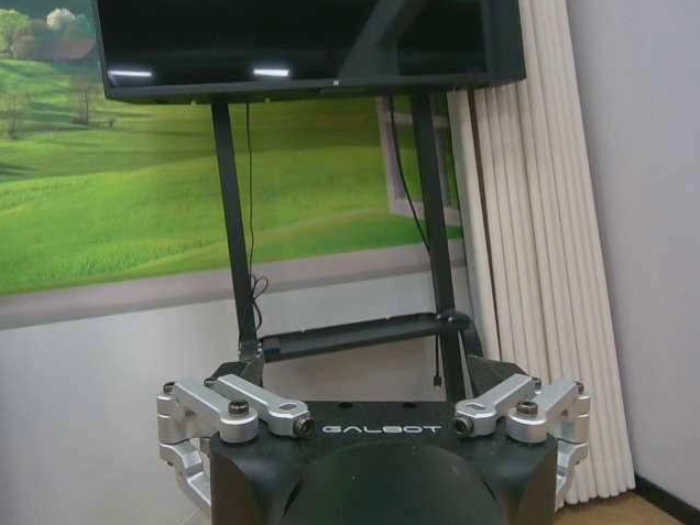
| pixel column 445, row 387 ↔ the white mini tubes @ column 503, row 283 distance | No white mini tubes visible |
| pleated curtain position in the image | column 538, row 240 |
